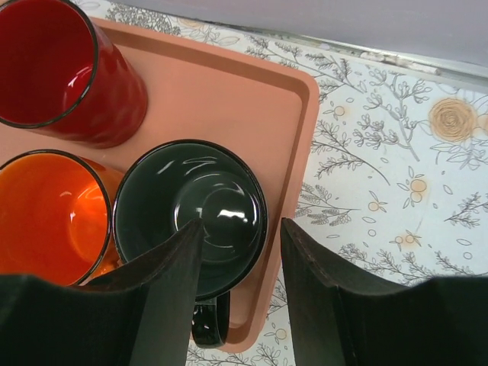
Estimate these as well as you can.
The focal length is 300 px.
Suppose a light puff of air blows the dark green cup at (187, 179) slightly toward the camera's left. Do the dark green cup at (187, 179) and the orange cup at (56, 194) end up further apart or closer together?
Closer together.

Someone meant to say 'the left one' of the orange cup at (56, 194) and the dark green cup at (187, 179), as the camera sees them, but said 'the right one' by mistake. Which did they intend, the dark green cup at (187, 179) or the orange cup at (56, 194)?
The orange cup.

